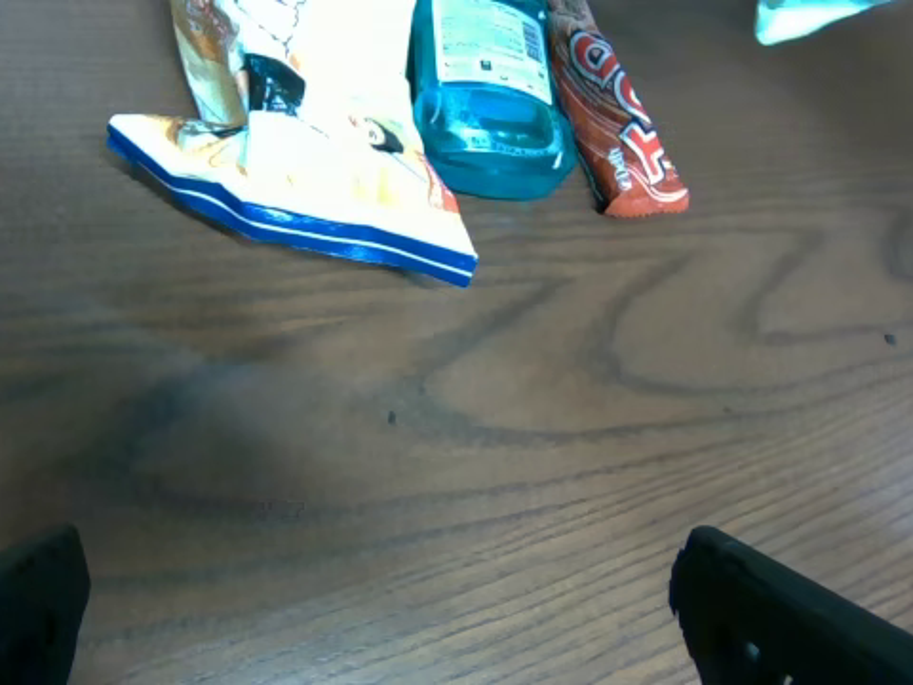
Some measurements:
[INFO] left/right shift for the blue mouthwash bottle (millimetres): 51 right
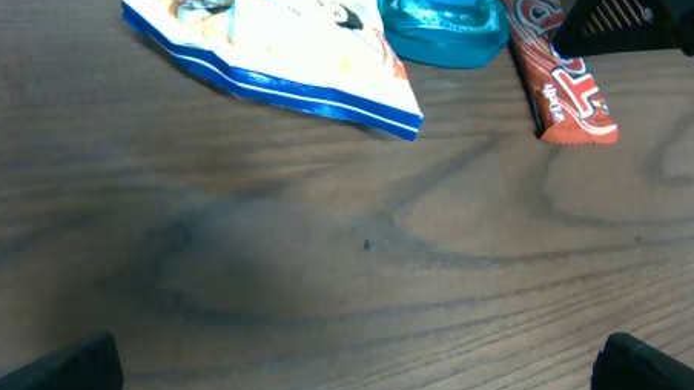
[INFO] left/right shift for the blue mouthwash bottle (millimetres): 48 right
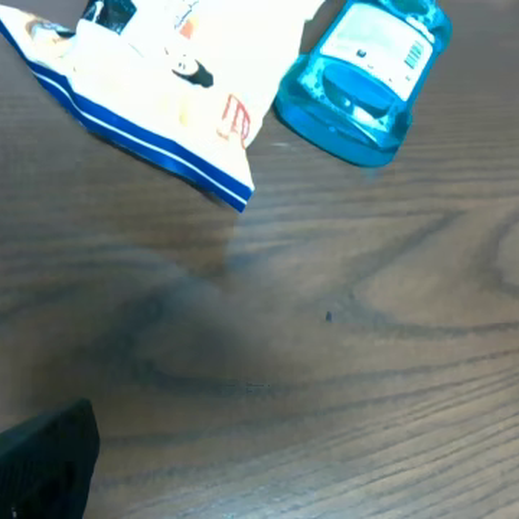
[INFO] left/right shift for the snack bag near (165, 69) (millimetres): 67 left
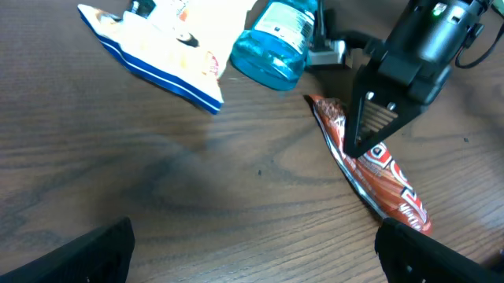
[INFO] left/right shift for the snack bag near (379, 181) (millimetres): 122 right
